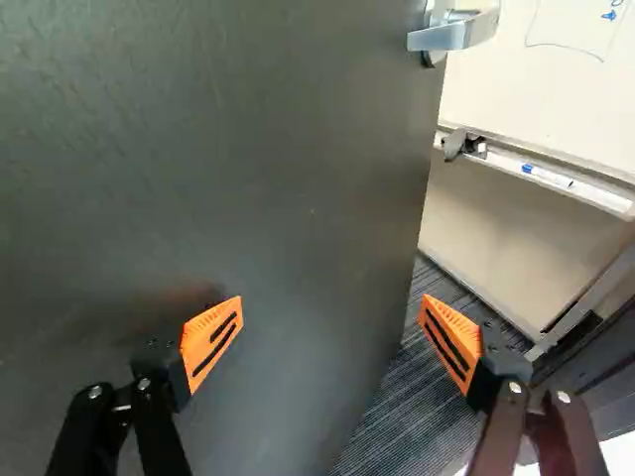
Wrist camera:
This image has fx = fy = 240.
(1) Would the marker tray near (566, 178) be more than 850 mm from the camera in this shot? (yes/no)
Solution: No.
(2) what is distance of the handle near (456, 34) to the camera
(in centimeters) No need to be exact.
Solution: Its depth is about 21 cm.
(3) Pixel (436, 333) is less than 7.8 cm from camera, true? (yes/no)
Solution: No.
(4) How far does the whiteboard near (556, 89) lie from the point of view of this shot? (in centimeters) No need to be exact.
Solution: Around 53 cm.
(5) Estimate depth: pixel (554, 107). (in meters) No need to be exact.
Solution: Roughly 0.55 m from the viewpoint.
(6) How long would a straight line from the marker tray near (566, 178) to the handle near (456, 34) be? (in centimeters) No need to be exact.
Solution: My estimate is 59 cm.
